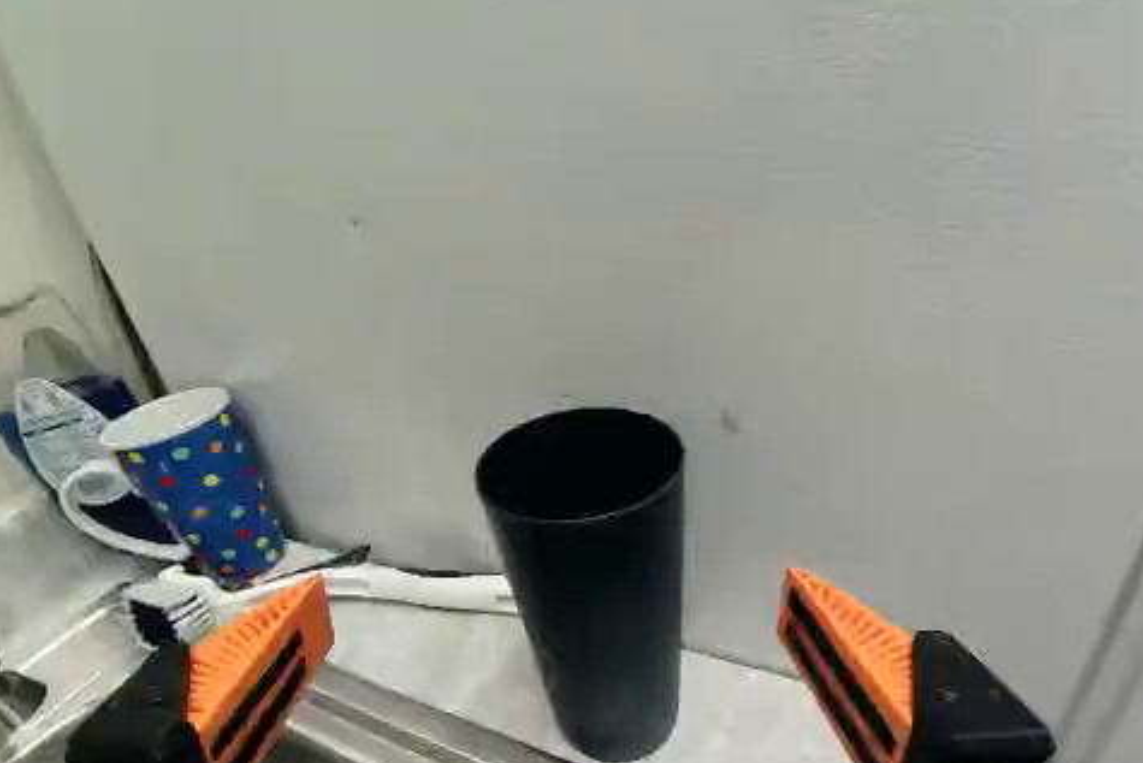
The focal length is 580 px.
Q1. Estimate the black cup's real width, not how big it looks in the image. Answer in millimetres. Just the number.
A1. 73

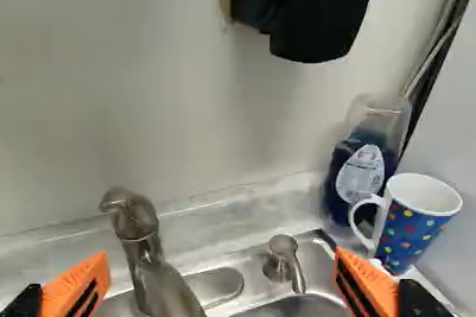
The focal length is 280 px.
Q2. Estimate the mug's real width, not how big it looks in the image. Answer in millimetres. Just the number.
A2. 87

